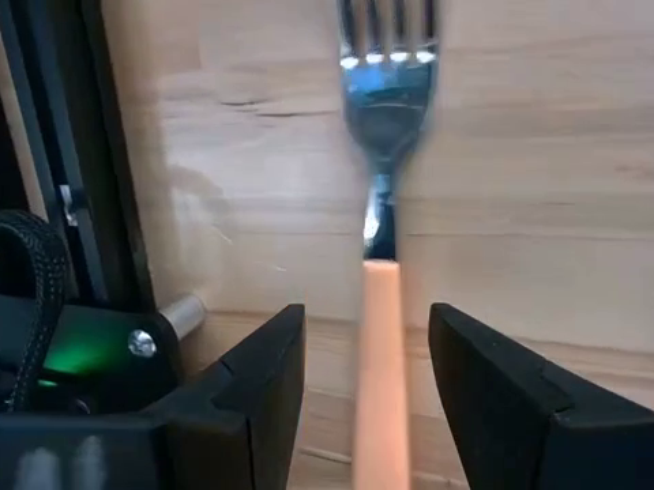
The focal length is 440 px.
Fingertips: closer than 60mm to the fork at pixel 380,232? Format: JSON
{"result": true}
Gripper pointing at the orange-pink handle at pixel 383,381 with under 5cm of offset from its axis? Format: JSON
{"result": true}
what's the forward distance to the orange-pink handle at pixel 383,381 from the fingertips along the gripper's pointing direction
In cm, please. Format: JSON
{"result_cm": 1.3}
